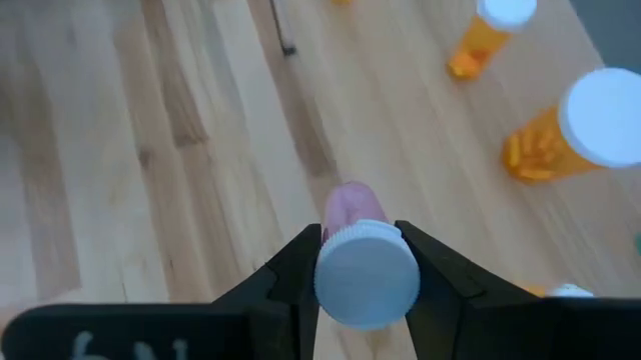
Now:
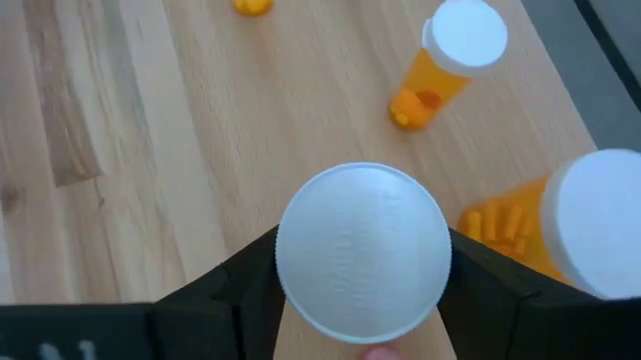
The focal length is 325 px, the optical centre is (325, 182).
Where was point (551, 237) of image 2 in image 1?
[564, 128]
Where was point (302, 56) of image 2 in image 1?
[381, 30]
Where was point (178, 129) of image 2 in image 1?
[264, 101]
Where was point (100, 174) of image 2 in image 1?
[207, 139]
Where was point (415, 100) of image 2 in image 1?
[469, 55]
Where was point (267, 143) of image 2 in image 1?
[359, 93]
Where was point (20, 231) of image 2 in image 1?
[154, 182]
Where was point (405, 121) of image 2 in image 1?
[460, 72]
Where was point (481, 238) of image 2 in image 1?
[519, 152]
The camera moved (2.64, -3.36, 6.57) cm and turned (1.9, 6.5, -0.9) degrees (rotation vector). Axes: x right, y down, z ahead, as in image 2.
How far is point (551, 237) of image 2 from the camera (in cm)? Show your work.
Same point in image 1: (564, 128)
Lens distortion: small
With the camera's turn undone = (564, 128) rotated by (-1.9, -6.5, 0.9) degrees = (511, 146)
Disparity in y = 146 - 237 = -91 px
Pixels from centre = 146 - 182 = -36 px
Depth = (focal length * move down - pixels from centre * move ahead) / disparity = (325 * (-3.36) - (-36) * 6.57) / (-91) = (-1092 - (-236.52)) / (-91) = -855.48 / (-91) = 9.4 cm
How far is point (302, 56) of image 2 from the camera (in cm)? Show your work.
Same point in image 1: (381, 30)
Lens distortion: small
With the camera's turn undone = (381, 30) rotated by (-1.9, -6.5, 0.9) degrees = (345, 45)
Disparity in x = 345 - 302 = 43 px
Pixels from centre = 345 - 325 = 20 px
Depth = (focal length * move right - pixels from centre * move ahead) / disparity = (325 * 2.64 - 20 * 6.57) / 43 = (858 - 131.4) / 43 = 726.6 / 43 = 16.9 cm
